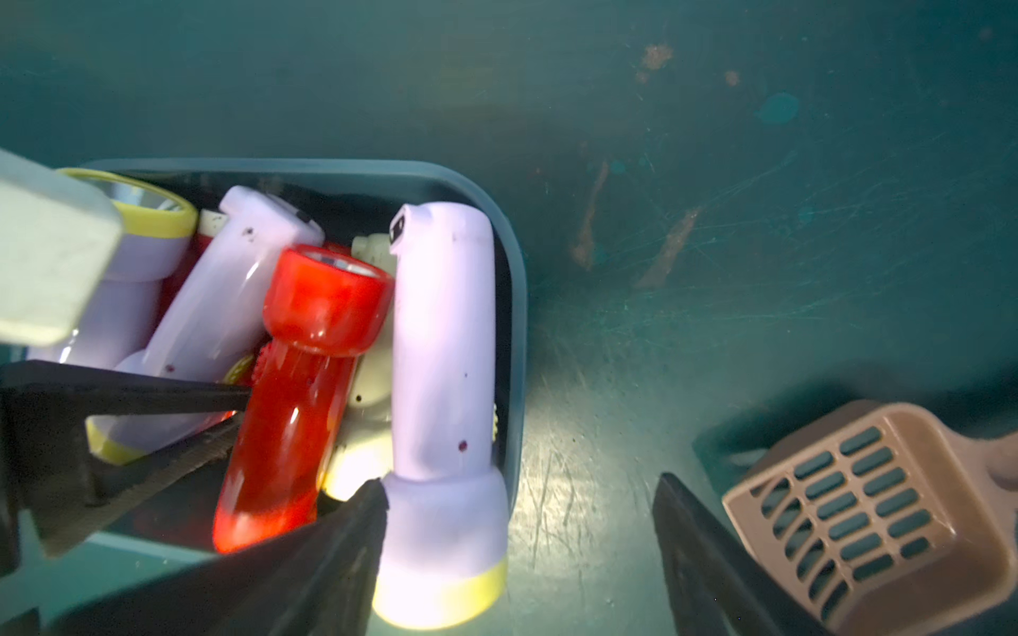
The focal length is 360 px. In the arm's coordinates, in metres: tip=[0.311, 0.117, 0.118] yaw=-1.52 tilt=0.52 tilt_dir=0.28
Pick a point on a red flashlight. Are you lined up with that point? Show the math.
Red flashlight: at (330, 294)
Going straight down, the gripper lands at: (540, 411)
Offset right in the picture: about -0.079 m
Offset up in the picture: about 0.057 m
Picture right, in the arm's axes = (cos(yaw), sin(yaw)) = (cos(-1.52), sin(-1.52)) = (0.051, -0.999)
Picture up, in the arm's axes = (-sin(yaw), cos(yaw)) = (0.999, 0.051)
Move = offset right * picture right + offset up * picture up = -0.079 * (0.051, -0.999) + 0.057 * (0.999, 0.051) = (0.053, 0.082) m
Target = tip + move = (0.311, 0.117) + (0.053, 0.082) = (0.364, 0.199) m
Distance to move = sqrt(0.053^2 + 0.082^2) = 0.098 m
Lined up (within 0.02 m)? 0.098 >= 0.02, so no
